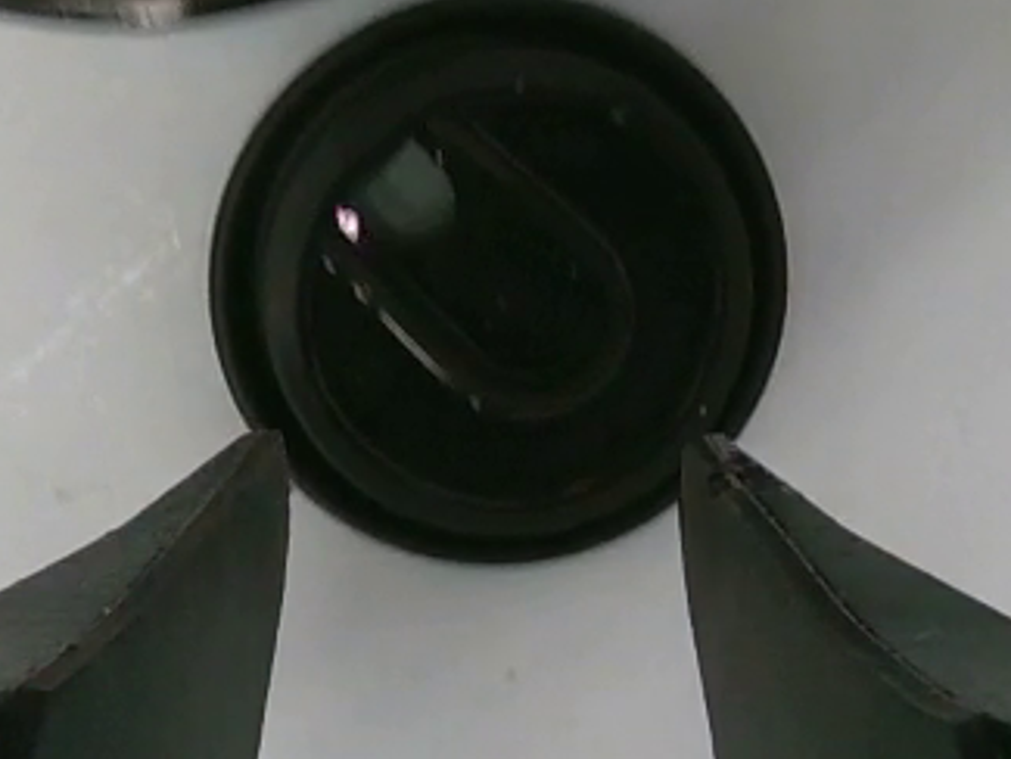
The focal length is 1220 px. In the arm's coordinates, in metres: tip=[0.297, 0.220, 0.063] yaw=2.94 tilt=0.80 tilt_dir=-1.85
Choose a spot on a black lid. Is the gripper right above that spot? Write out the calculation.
Black lid: pixel (499, 253)
Where the gripper would land: (466, 419)
Gap right in the image ≈ 0.005 m
Gap up in the image ≈ 0.025 m
Image right, in the arm's axes = (cos(yaw), sin(yaw)) = (cos(2.94), sin(2.94)) = (-0.980, 0.200)
Image up, in the arm's axes = (-sin(yaw), cos(yaw)) = (-0.200, -0.980)
Move = gap right × image right + gap up × image up = 0.005 × (-0.980, 0.200) + 0.025 × (-0.200, -0.980) = (-0.010, -0.024) m
Target = tip + move = (0.297, 0.220) + (-0.010, -0.024) = (0.287, 0.196) m
Distance to move = √((-0.010)² + (-0.024)²) = 0.026 m
Lined up (within 0.02 m)? 0.026 ≥ 0.02, so no
